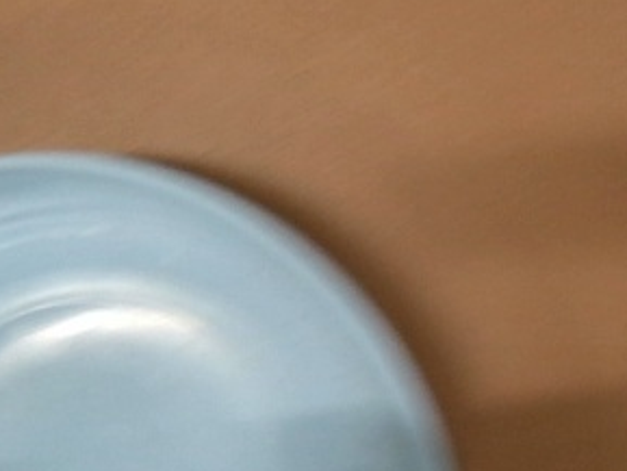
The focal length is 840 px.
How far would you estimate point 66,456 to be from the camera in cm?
24.1

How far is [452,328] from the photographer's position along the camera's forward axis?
0.221 m

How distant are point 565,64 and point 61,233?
13.8 cm

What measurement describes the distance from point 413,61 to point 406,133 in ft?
0.061

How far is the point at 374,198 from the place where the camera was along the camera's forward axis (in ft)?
0.732

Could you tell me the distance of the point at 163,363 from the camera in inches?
9.20

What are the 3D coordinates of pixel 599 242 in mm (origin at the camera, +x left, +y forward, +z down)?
(-74, 211, 2)

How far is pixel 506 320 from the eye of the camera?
0.218 meters

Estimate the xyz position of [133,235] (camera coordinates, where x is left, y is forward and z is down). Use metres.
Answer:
(0.046, 0.228, 0.000)

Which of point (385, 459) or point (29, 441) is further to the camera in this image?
point (29, 441)

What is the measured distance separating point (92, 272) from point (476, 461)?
11.4cm

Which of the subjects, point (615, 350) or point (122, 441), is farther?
point (122, 441)

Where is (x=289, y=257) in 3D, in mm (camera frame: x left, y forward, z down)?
(5, 206, 5)

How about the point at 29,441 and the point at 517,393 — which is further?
the point at 29,441

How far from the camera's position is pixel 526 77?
0.212 meters

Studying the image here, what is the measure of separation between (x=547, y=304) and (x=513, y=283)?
0.035ft

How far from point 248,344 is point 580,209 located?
0.309 feet

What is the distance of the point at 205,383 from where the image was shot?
23.1 centimetres

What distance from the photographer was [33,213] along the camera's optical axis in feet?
0.758

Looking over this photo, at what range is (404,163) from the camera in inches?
8.68
